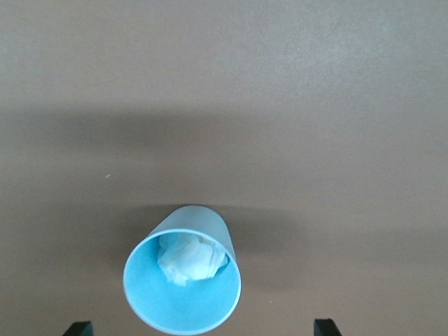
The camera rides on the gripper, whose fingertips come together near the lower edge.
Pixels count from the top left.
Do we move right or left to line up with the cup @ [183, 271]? left
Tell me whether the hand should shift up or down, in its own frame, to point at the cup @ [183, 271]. Down.
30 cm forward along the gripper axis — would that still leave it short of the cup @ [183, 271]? Nope.
